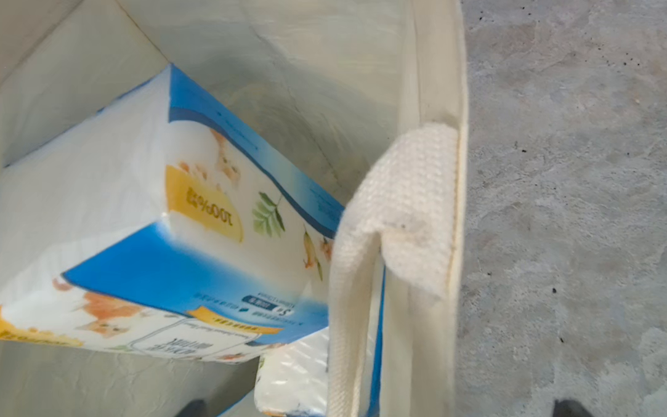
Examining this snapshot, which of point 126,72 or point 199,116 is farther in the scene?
point 126,72

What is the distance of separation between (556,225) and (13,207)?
0.38m

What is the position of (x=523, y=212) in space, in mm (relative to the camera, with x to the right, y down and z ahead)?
(184, 4, 379)

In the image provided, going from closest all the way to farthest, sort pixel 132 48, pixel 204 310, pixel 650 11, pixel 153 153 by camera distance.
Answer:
pixel 153 153
pixel 204 310
pixel 132 48
pixel 650 11

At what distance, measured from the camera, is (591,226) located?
36.2 centimetres

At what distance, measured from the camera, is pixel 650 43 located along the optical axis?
418 mm

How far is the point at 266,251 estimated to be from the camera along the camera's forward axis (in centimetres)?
16.7

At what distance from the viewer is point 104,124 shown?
0.518 ft

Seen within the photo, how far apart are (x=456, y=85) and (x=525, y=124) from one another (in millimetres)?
345

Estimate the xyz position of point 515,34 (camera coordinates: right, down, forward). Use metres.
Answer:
(0.215, -0.192, 0.454)

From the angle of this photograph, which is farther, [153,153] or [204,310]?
[204,310]

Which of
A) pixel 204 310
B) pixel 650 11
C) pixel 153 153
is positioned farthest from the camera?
pixel 650 11

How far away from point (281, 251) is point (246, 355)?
7.9cm

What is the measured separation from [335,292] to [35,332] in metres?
0.11

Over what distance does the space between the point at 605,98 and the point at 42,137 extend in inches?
18.61

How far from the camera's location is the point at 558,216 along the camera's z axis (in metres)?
0.37

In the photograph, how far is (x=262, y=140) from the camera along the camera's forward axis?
0.19 m

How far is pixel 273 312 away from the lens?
0.19 metres

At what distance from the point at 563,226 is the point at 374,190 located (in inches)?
13.23

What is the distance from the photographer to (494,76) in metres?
0.44

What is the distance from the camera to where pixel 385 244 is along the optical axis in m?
0.10

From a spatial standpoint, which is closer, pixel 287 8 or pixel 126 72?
pixel 287 8

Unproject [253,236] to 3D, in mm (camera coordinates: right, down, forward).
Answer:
(-29, 9, 161)
